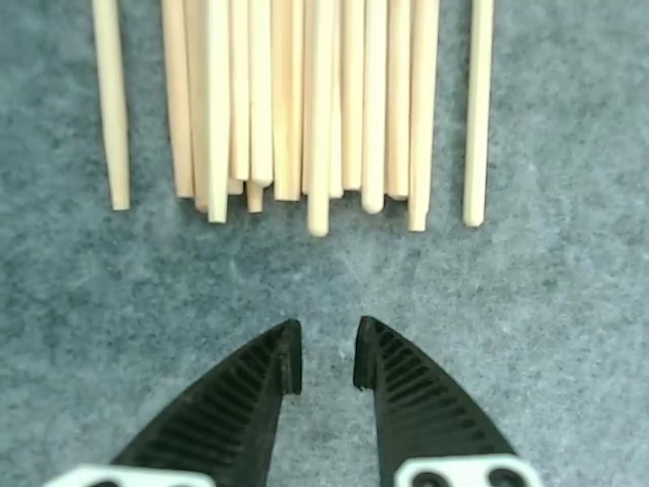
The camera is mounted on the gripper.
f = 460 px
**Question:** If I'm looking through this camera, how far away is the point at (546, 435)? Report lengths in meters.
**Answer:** about 0.140 m

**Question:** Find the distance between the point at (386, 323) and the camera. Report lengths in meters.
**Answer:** about 0.133 m

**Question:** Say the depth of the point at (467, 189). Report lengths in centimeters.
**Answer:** about 13.0 cm

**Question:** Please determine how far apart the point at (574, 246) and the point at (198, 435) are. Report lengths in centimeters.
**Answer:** about 11.6 cm

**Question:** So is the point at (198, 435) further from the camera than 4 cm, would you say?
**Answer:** yes

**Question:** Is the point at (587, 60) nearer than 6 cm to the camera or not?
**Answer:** no

